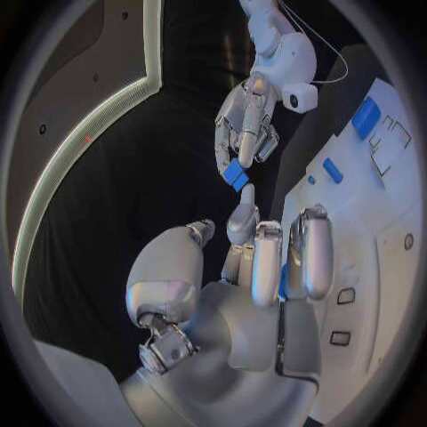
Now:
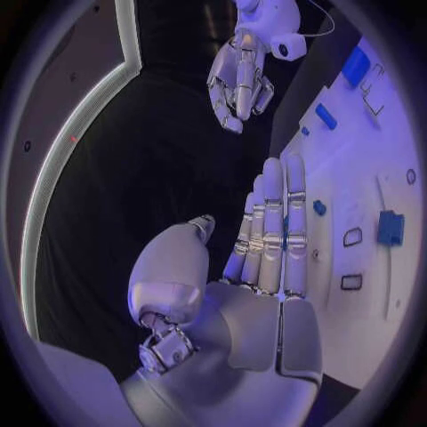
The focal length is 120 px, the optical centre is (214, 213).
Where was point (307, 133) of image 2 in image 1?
[313, 182]
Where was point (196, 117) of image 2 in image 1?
[207, 146]
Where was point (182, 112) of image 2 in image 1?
[195, 138]
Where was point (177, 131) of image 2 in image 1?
[188, 156]
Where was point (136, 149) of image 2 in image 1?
[146, 165]
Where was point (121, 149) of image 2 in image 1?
[132, 162]
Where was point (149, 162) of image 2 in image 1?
[157, 181]
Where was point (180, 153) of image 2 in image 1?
[188, 179]
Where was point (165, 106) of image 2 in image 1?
[179, 129]
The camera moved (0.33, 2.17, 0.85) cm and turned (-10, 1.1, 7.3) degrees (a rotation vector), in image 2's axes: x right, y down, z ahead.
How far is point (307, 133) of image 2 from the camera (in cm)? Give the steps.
In image 1: (313, 182)
Lens distortion: too large to triangulate
Depth ~ 18.7 cm
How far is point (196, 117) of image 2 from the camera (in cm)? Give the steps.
In image 1: (207, 146)
Lens distortion: too large to triangulate
Depth ~ 81.6 cm
